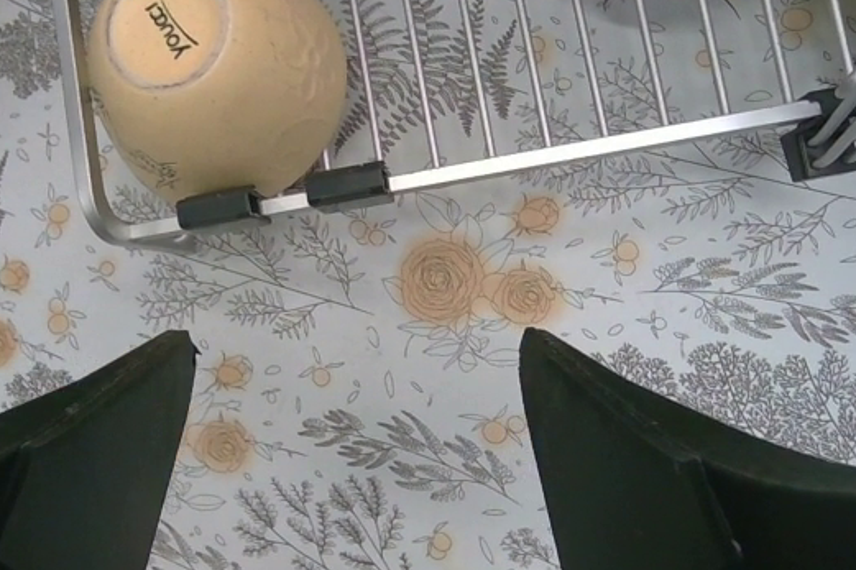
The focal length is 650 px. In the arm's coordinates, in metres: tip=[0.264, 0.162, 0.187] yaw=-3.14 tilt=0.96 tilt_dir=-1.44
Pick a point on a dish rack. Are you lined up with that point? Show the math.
Dish rack: at (828, 119)
Spot straight below the gripper: (424, 326)
Offset right in the picture ≈ 0.151 m
Offset up in the picture ≈ 0.076 m
Picture right, in the arm's axes = (cos(yaw), sin(yaw)) = (cos(-3.14), sin(-3.14)) = (-1.000, -0.002)
Picture up, in the arm's axes = (-sin(yaw), cos(yaw)) = (0.002, -1.000)
Move = offset right × picture right + offset up × picture up = 0.151 × (-1.000, -0.002) + 0.076 × (0.002, -1.000) = (-0.151, -0.076) m
Goal = tip + move = (0.264, 0.162) + (-0.151, -0.076) = (0.113, 0.086) m
Distance to move = √((-0.151)² + (-0.076)²) = 0.169 m
Lined up (within 0.02 m)? 0.169 ≥ 0.02, so no
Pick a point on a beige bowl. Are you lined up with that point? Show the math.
Beige bowl: at (219, 56)
Spot straight below the gripper: (424, 326)
Offset right in the picture ≈ -0.061 m
Offset up in the picture ≈ 0.096 m
Picture right, in the arm's axes = (cos(yaw), sin(yaw)) = (cos(-3.14), sin(-3.14)) = (-1.000, -0.002)
Picture up, in the arm's axes = (-sin(yaw), cos(yaw)) = (0.002, -1.000)
Move = offset right × picture right + offset up × picture up = -0.061 × (-1.000, -0.002) + 0.096 × (0.002, -1.000) = (0.061, -0.096) m
Goal = tip + move = (0.264, 0.162) + (0.061, -0.096) = (0.325, 0.066) m
Distance to move = √(0.061² + (-0.096)²) = 0.114 m
Lined up (within 0.02 m)? 0.114 ≥ 0.02, so no
